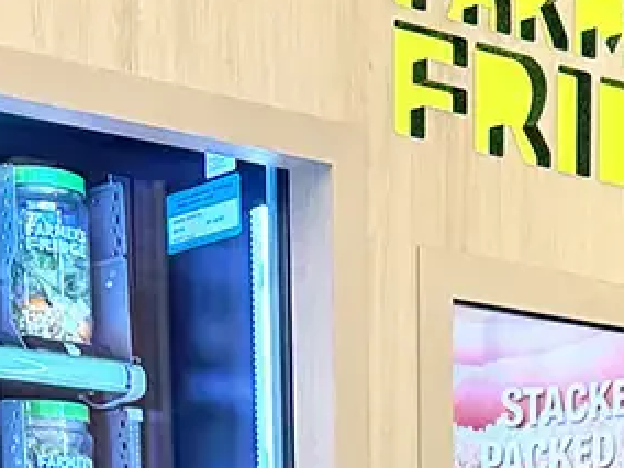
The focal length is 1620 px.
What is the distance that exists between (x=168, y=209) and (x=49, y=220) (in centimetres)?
17

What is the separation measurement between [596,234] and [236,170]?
0.52m

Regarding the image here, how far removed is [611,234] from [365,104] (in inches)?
17.8

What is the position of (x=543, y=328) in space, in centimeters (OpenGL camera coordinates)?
(30, -12, -210)

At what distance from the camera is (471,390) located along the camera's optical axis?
2.02 m

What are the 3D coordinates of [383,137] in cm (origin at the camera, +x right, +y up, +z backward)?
(9, 12, -194)

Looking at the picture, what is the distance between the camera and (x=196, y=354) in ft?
6.54

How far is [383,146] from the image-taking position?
6.37 feet

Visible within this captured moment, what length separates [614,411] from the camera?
7.14 feet

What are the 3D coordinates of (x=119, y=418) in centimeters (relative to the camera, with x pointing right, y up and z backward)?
(-22, -22, -196)

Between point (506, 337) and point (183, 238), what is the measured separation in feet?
1.40

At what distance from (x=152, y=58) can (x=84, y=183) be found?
288mm

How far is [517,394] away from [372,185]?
0.35 m

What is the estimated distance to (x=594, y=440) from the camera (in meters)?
2.16

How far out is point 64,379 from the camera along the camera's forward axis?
71.3 inches

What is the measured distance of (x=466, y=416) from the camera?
6.62 ft

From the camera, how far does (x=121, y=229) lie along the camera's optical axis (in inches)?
77.2

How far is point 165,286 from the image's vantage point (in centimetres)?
200
